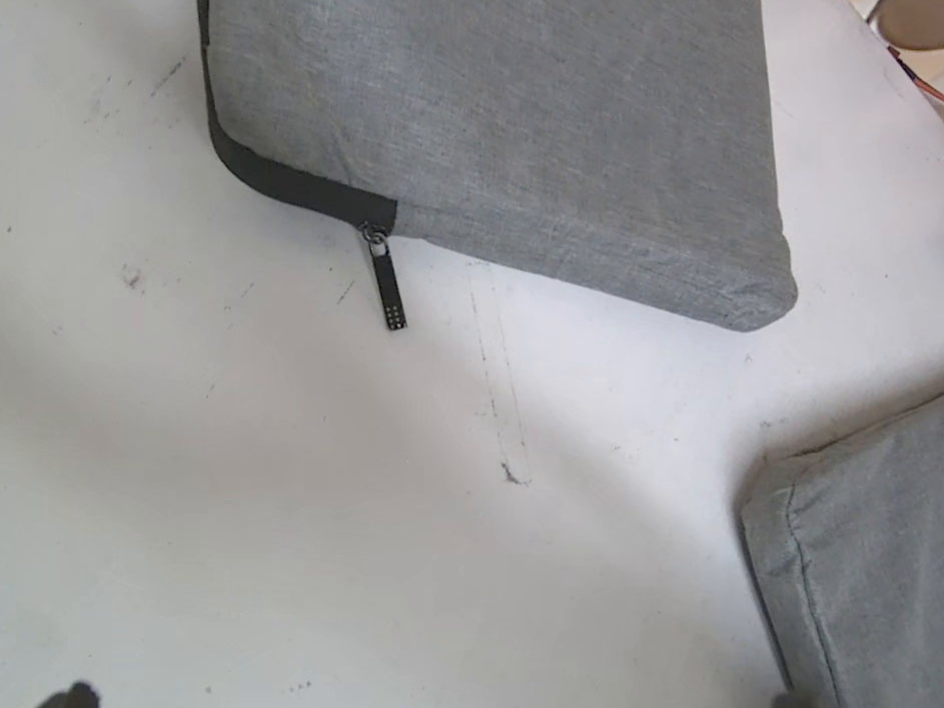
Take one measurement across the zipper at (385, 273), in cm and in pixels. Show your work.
Actual size: about 3.9 cm
Opposite edges: (371, 224), (402, 328)
Size in pixels = sqrt((402 - 371)^2 + (328 - 224)^2) = 109 px
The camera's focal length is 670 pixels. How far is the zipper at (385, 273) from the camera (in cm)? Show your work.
Depth = focal length * actual size / size in pixels = 670 * 3.9 / 109 = 24.0 cm
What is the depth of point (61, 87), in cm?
22.6
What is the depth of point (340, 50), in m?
0.231
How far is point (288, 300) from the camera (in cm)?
24.6
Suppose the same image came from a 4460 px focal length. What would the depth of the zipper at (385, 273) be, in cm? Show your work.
Depth = focal length * actual size / size in pixels = 4460 * 3.9 / 109 = 159.6 cm
